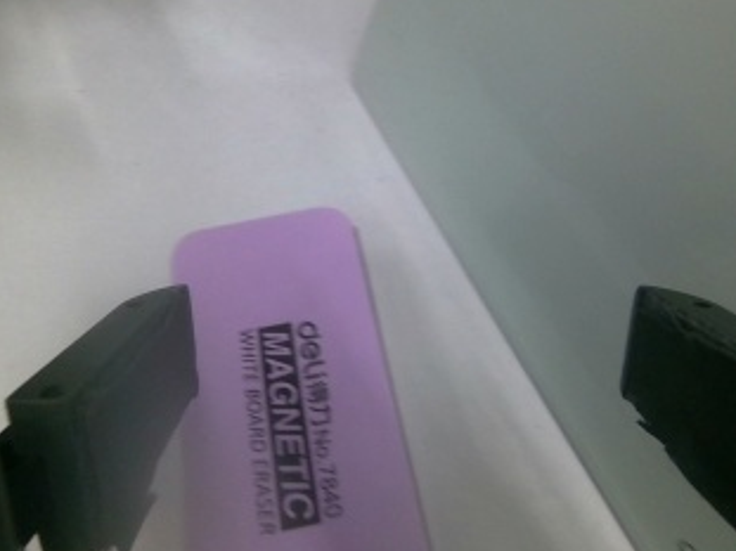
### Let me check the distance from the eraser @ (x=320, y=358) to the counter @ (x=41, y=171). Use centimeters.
13.9

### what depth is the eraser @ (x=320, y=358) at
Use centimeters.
12.3

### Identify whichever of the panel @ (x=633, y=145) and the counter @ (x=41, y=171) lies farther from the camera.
counter

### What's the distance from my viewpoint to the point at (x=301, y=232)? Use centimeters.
13.9

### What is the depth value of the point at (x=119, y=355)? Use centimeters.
7.0

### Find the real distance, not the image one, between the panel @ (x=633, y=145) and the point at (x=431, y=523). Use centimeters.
10.2

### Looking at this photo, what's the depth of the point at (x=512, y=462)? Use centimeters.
13.8

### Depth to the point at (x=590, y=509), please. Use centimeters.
13.2

